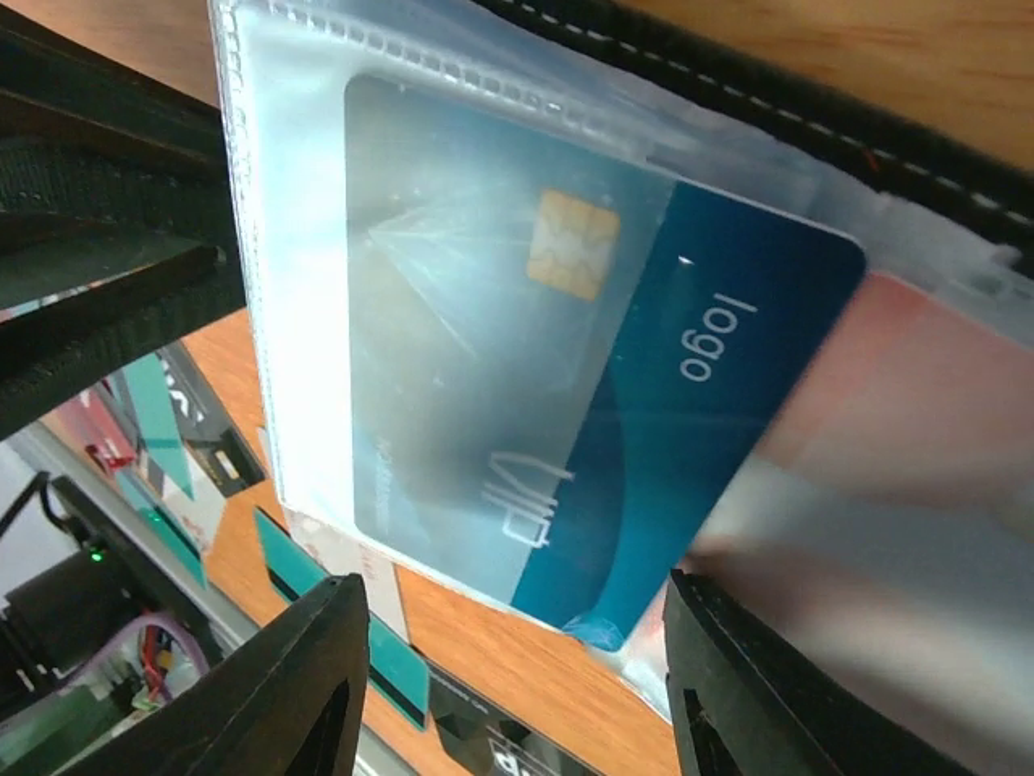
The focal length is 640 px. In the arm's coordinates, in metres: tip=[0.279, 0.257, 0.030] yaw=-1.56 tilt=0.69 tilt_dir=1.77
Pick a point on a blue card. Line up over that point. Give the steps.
Blue card: at (584, 330)
Going straight down, the gripper lands at: (558, 565)
Gap right in the image ≈ 0.003 m
Gap up in the image ≈ 0.044 m
Image right, in the arm's axes = (cos(yaw), sin(yaw)) = (cos(-1.56), sin(-1.56)) = (0.011, -1.000)
Image up, in the arm's axes = (-sin(yaw), cos(yaw)) = (1.000, 0.011)
Move = gap right · image right + gap up · image up = 0.003 · (0.011, -1.000) + 0.044 · (1.000, 0.011) = (0.044, -0.003) m
Target = tip + move = (0.279, 0.257) + (0.044, -0.003) = (0.323, 0.254) m
Length of the move = √(0.044² + (-0.003)²) = 0.044 m
Lined up before the move (within 0.02 m)? 0.044 ≥ 0.02, so no
